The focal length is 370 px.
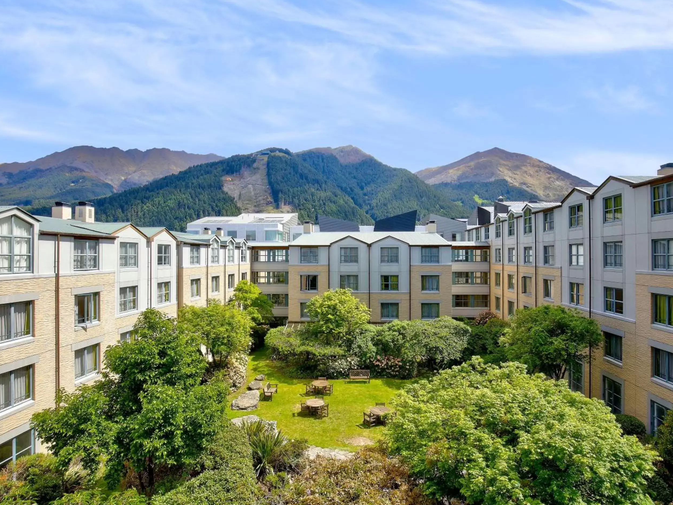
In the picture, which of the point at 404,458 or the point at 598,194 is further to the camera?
the point at 598,194

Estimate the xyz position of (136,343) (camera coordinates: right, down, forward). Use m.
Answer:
(-8.08, 3.71, 15.46)

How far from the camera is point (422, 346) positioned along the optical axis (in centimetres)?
3118

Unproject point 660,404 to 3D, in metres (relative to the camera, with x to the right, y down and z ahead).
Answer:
(17.26, 8.09, 18.89)

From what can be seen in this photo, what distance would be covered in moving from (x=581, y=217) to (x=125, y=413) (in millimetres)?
29981

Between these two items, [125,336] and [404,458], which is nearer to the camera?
[404,458]

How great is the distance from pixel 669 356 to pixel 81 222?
35805mm

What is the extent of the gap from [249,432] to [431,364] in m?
19.8

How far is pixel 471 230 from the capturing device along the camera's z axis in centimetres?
5135

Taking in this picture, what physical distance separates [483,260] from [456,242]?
834cm

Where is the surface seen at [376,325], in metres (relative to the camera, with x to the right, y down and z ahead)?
(4.30, 7.74, 38.78)

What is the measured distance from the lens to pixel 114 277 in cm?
2504

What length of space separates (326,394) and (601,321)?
1983 centimetres

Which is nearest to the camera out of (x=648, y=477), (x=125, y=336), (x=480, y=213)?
(x=648, y=477)

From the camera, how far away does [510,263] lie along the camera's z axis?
3909 cm

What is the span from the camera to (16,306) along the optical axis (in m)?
18.0

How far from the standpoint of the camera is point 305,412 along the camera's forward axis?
83.0 feet

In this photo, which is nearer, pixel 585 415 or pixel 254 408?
pixel 585 415

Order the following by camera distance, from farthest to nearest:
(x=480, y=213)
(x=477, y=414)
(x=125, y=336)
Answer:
(x=480, y=213) → (x=125, y=336) → (x=477, y=414)

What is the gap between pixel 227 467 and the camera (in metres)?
14.4

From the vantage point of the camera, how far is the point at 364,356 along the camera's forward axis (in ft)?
105

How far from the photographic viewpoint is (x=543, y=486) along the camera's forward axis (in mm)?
10662

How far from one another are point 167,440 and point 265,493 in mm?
4141
